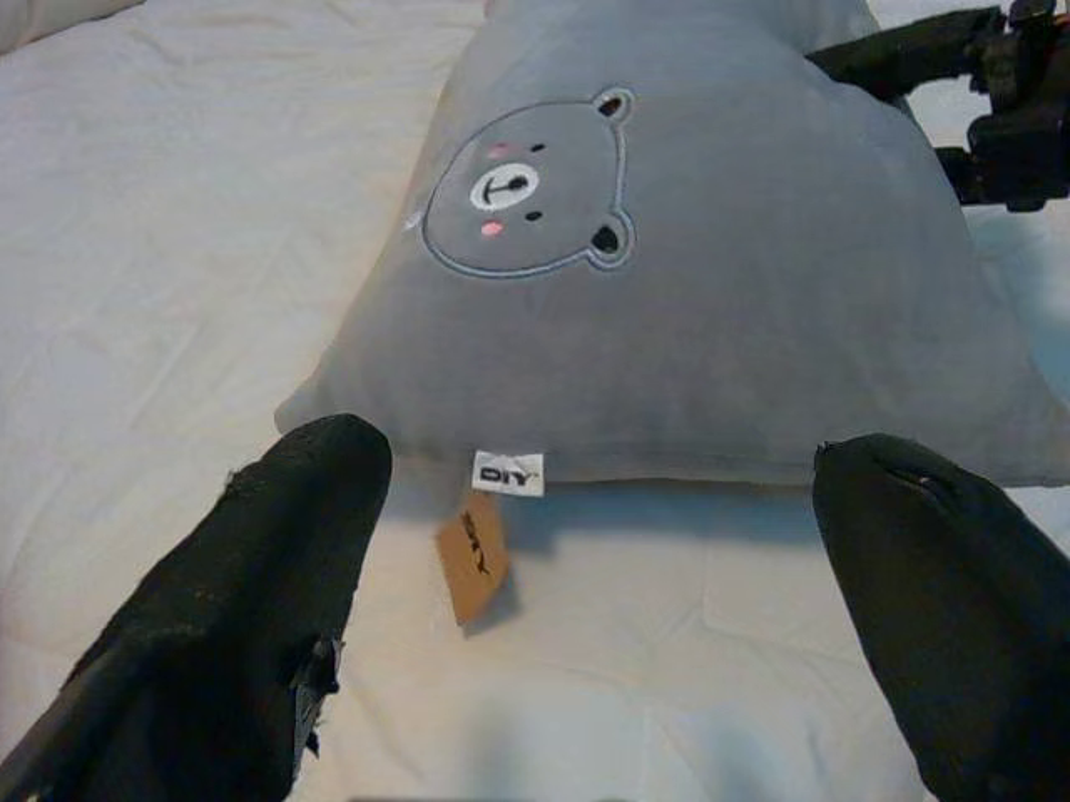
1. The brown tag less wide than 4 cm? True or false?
true
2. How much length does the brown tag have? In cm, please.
about 4.4 cm
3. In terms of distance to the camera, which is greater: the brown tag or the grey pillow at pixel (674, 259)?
the brown tag
